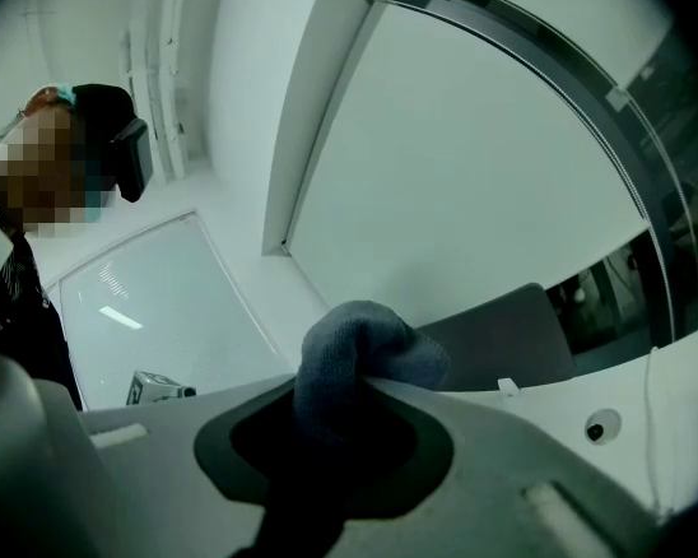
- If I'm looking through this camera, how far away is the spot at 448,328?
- ~38 cm.
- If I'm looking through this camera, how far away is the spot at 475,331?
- ~34 cm.
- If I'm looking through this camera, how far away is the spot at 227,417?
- ~5 cm.
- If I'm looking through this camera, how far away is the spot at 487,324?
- ~32 cm.
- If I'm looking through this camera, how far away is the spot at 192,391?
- ~20 cm.
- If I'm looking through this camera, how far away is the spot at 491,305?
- ~30 cm.
